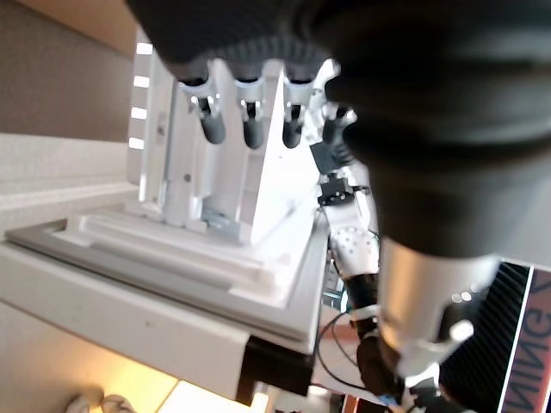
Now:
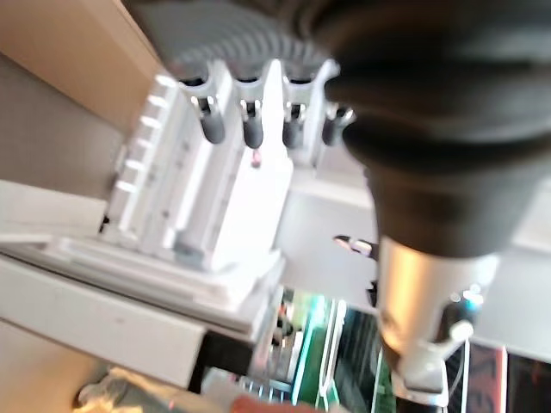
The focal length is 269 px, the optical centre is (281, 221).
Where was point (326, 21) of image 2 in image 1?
on the gripper
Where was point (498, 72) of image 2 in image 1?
on the gripper
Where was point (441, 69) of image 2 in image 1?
on the gripper
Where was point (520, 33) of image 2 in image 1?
on the gripper
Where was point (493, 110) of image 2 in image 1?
on the gripper
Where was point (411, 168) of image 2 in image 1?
on the gripper
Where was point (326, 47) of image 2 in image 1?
on the gripper
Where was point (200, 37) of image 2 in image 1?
on the gripper
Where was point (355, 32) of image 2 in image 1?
on the gripper
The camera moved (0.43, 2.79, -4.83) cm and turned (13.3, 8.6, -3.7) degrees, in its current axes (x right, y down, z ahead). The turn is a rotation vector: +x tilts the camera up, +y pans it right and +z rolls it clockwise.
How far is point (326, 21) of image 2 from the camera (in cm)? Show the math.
Match in image 1: it moves with the camera, so can't triangulate
Depth by eye ≈ 5.5 cm
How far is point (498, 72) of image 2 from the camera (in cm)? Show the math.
Match in image 1: it moves with the camera, so can't triangulate
Depth by eye ≈ 4.8 cm
